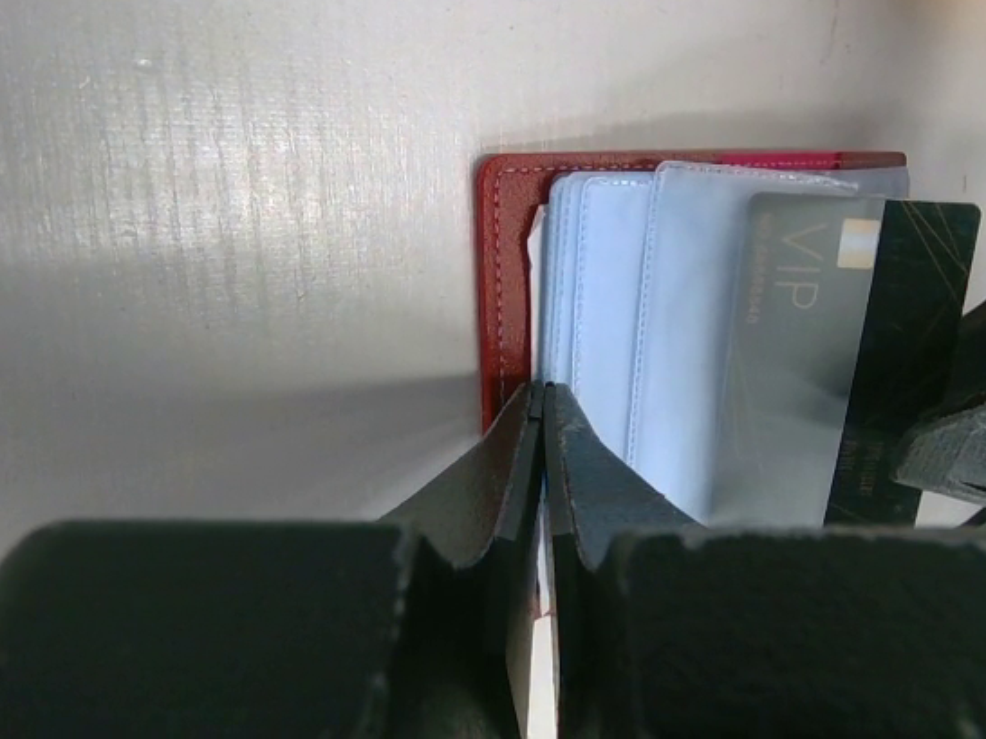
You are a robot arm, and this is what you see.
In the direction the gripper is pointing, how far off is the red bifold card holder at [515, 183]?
Approximately 2.3 cm
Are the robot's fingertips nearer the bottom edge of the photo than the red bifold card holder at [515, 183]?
Yes
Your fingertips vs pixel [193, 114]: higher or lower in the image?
Lower
